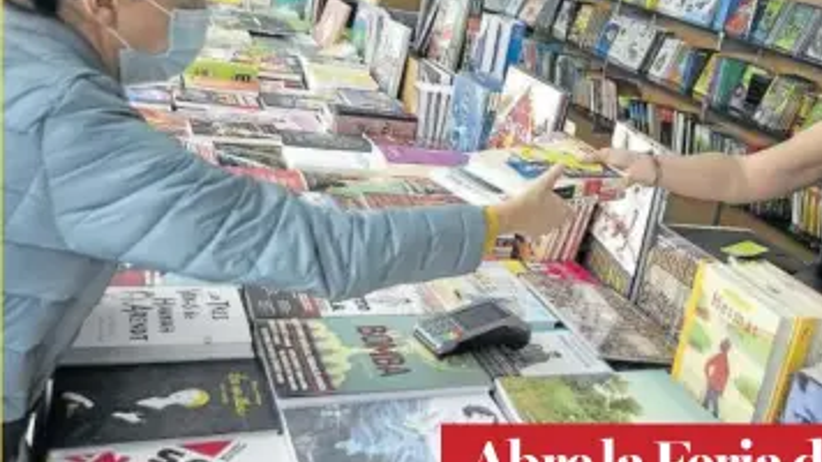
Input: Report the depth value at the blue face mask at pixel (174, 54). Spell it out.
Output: one hundred thirty-three centimetres
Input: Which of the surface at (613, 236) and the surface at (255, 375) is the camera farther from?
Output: the surface at (613, 236)
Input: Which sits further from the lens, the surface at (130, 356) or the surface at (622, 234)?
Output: the surface at (622, 234)
